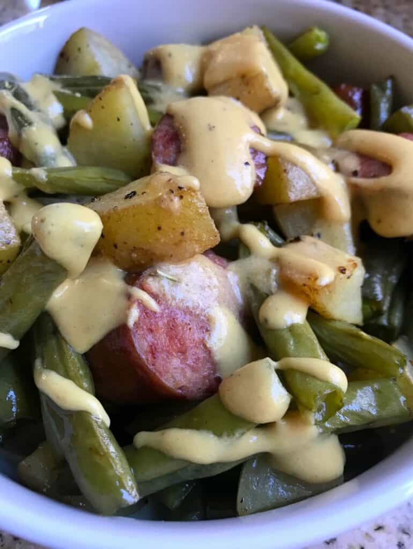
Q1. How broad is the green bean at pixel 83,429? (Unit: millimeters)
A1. About 13 millimeters, judging by the image.

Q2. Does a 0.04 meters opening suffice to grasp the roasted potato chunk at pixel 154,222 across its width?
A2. Yes

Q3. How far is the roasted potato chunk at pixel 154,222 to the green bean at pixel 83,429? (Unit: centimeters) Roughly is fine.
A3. Around 5 centimeters, point to point.

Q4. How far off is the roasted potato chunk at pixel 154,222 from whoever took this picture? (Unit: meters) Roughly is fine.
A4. The camera is 0.21 meters from the roasted potato chunk at pixel 154,222.

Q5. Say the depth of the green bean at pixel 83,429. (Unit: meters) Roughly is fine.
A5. About 0.20 meters from the camera.

